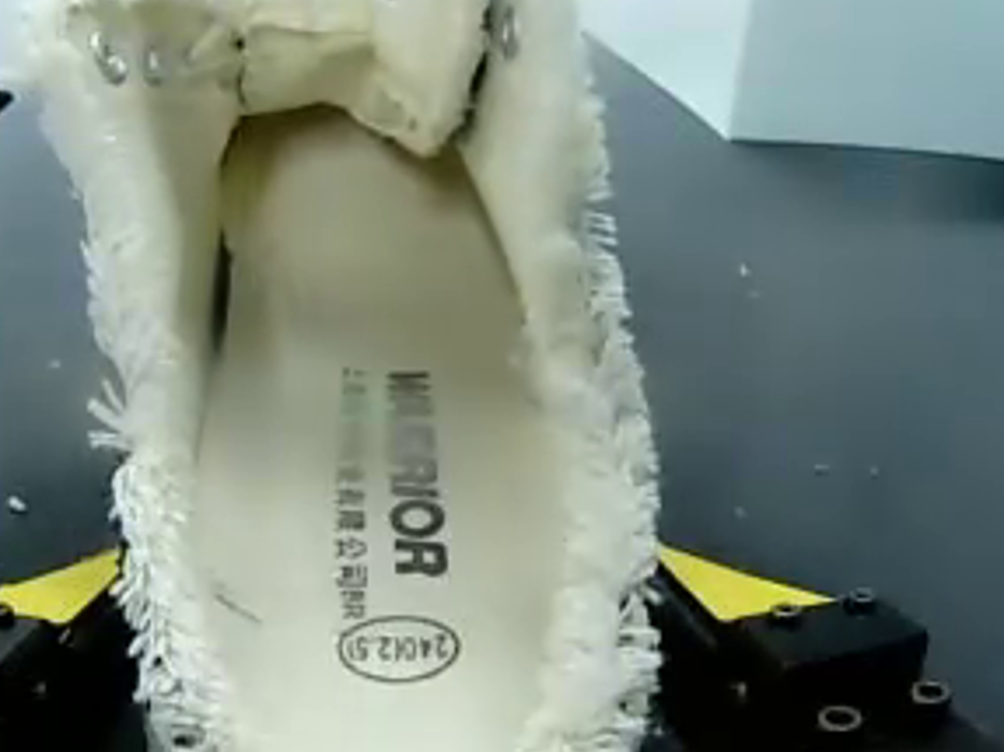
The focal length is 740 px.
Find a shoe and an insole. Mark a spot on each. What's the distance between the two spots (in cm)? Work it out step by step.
Shoe: at (376, 424), depth ≈ 13.1 cm
Insole: at (376, 522), depth ≈ 11.6 cm
Gap across the image ≈ 1.4 cm
Depth gap = 13.1 - 11.6 = 1.5 cm
Distance = √(gap across the image² + depth gap²) = √(1.4² + 1.5²) = 2.1 cm
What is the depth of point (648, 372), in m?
0.186
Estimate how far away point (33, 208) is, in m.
0.258
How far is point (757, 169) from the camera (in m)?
0.302
